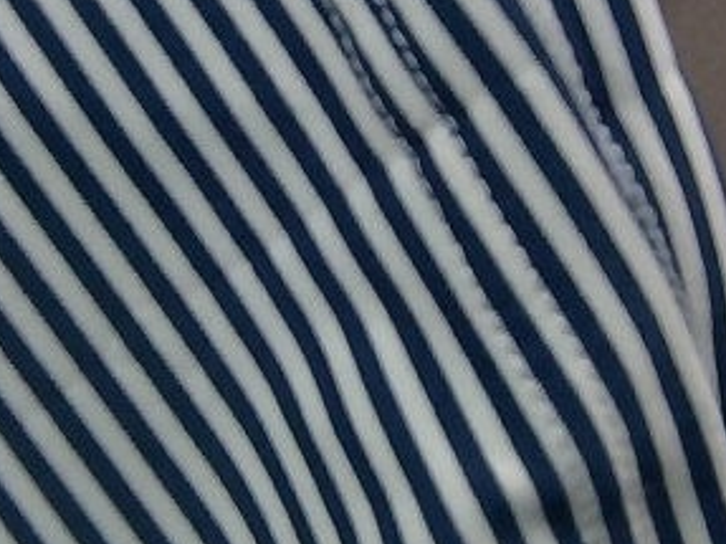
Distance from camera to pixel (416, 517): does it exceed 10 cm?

yes

